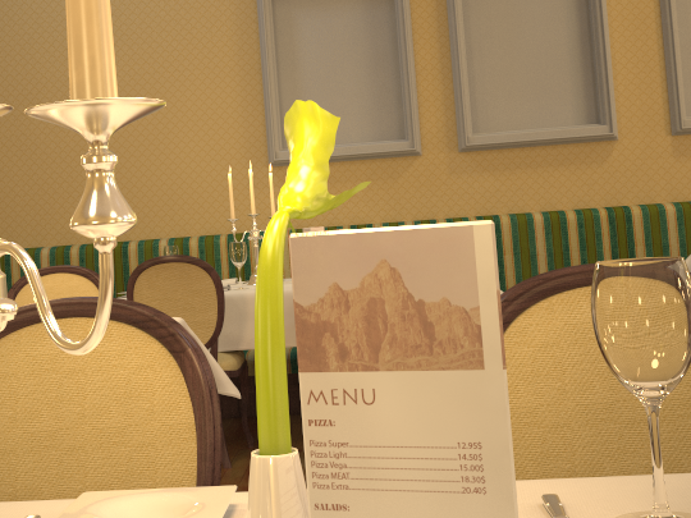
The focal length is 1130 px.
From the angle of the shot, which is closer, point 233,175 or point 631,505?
point 631,505

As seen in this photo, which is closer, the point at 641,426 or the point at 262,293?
the point at 262,293

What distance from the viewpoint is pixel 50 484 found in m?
1.60

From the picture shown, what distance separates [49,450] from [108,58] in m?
1.17

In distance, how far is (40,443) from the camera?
1.61 metres

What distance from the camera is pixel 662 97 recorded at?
23.2ft

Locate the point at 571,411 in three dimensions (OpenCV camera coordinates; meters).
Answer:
(0.30, 0.20, 1.59)

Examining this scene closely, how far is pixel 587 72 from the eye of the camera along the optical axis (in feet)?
23.5

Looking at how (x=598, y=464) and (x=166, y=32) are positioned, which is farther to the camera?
(x=166, y=32)

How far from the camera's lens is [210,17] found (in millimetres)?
7121

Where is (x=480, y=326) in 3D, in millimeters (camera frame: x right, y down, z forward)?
(70, 35, 612)

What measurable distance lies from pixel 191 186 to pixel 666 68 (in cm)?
300

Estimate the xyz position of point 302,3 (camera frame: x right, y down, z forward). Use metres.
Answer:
(-0.27, -1.63, 7.17)

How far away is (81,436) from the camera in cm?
161

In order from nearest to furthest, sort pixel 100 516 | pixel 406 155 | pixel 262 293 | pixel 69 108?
1. pixel 69 108
2. pixel 262 293
3. pixel 100 516
4. pixel 406 155

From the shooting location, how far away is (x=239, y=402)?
6368 mm

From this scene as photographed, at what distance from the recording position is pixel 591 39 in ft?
23.4

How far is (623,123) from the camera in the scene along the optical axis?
7.09 metres

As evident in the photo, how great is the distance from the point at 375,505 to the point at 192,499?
515 millimetres

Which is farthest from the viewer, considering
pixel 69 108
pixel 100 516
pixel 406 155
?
pixel 406 155

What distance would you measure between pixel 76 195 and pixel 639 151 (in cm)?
351

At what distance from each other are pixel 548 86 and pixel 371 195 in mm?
1285

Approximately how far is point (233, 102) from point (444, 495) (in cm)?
665
